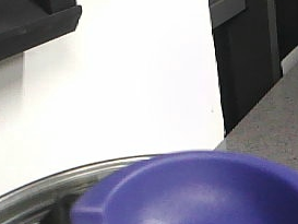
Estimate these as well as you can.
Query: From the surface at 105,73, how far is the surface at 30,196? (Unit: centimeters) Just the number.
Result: 44.3
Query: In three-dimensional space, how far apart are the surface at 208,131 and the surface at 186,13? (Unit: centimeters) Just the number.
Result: 20.8
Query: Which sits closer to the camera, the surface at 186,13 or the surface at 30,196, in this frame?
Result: surface at 30,196
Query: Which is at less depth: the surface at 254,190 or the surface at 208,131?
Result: surface at 254,190
